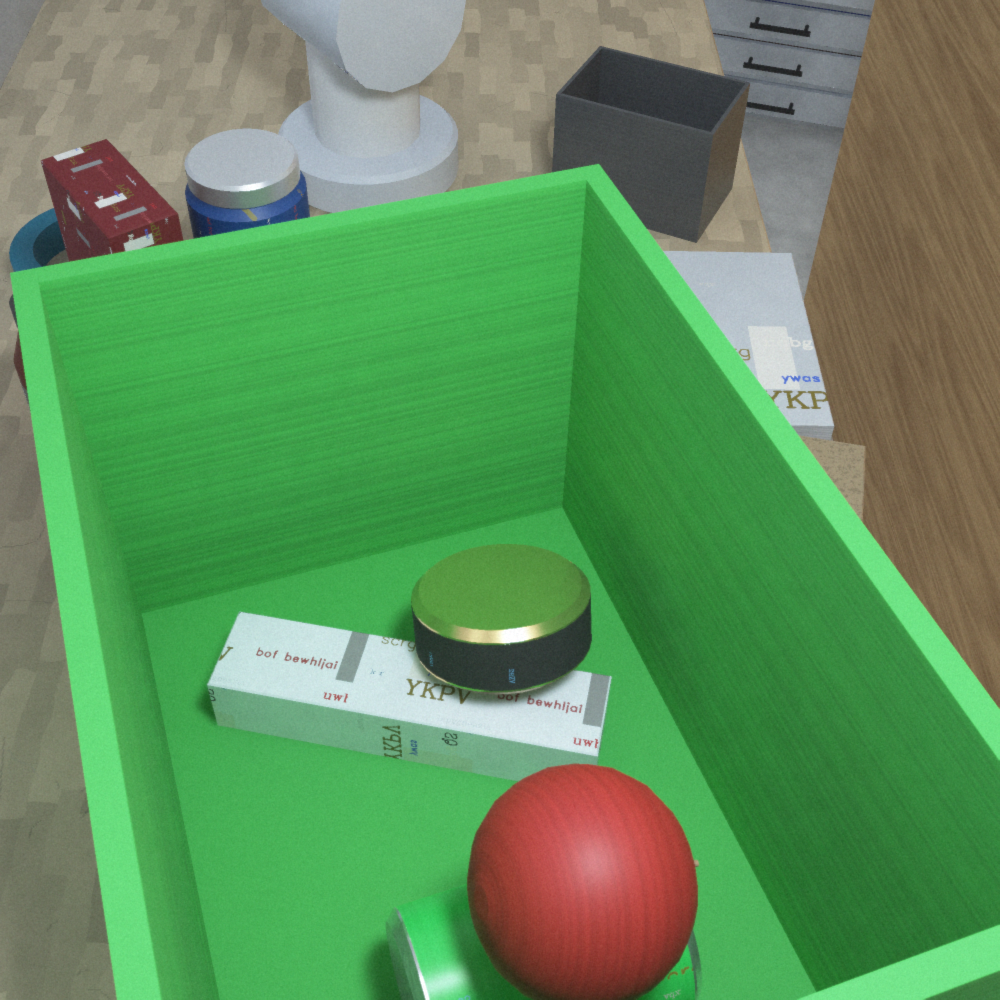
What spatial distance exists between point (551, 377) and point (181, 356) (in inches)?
7.47

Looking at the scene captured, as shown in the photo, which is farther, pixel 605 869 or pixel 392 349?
pixel 392 349

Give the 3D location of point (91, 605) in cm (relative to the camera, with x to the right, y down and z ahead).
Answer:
(-12.9, 3.3, 40.0)

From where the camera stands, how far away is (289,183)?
70.3 centimetres

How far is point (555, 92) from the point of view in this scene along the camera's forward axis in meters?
1.053

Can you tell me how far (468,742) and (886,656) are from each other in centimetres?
23.2

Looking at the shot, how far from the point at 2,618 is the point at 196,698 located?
123 millimetres

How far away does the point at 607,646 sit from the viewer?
66.0cm

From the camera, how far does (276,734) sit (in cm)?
61.8

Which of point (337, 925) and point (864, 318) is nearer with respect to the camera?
point (337, 925)

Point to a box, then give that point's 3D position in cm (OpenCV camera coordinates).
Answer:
[397,702], at (-4.8, 9.5, 59.2)

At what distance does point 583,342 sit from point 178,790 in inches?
11.44

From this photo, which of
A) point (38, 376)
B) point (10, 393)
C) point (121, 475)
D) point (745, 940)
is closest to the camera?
point (38, 376)

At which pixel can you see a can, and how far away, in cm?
(502, 618), 57.1 cm

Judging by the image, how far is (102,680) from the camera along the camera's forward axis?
381mm

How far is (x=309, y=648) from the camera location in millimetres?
613

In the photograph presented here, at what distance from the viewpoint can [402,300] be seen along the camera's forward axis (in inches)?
22.92

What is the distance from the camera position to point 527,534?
0.713 meters

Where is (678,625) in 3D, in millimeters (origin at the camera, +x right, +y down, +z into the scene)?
(83, 59, 592)
